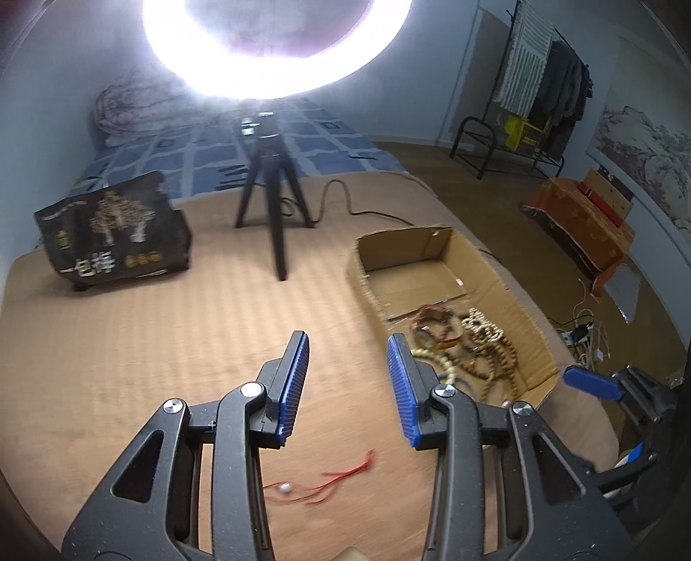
- distant one of the point at (x=487, y=431), the point at (x=503, y=76): the point at (x=503, y=76)
- farther one between the point at (x=331, y=426) and the point at (x=399, y=257): the point at (x=399, y=257)
- the point at (x=471, y=253) depth value: 34.0 cm
- the point at (x=507, y=308) depth (from camera): 29.5 cm
- distance between the point at (x=487, y=431) and the point at (x=399, y=257): 31.1 cm
- range the point at (x=331, y=426) to the point at (x=471, y=253): 28.1 cm
- est. distance the point at (x=507, y=308) to the point at (x=503, y=76): 183.5 cm
- the point at (x=188, y=148) observed depth: 61.7 cm
